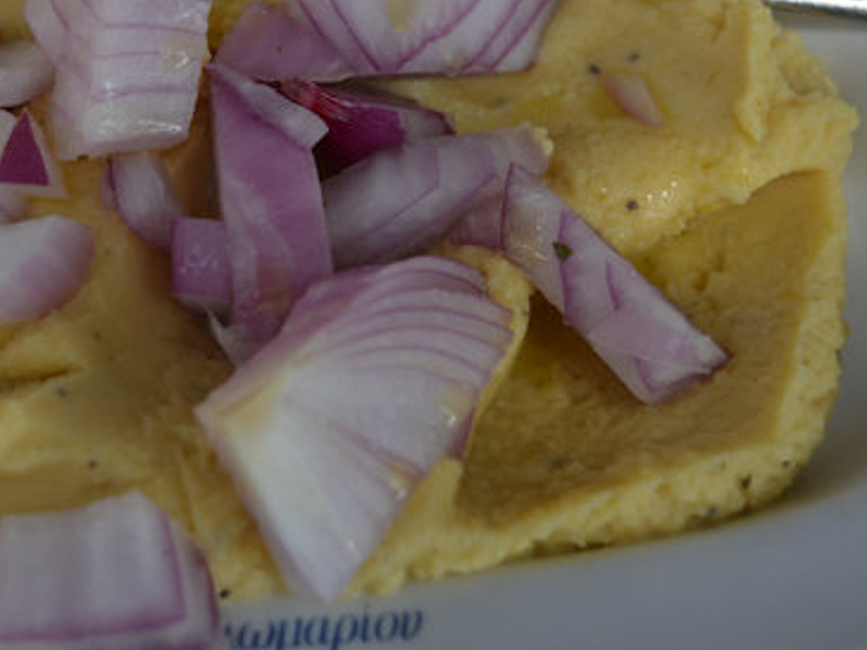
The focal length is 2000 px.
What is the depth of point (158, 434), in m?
0.225
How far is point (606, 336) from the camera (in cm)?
24.2
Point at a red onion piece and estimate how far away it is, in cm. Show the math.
Position in the image: (353, 410)
Endpoints: (265, 544), (458, 263)
Span in the image = √((458 − 265)² + (544 − 263)²) = 341 px
Real span ≈ 3.7 cm
Distance = focal length × real span / span in the image = 2000 × 3.7 / 341 = 21.7 cm
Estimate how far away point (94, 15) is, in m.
0.246
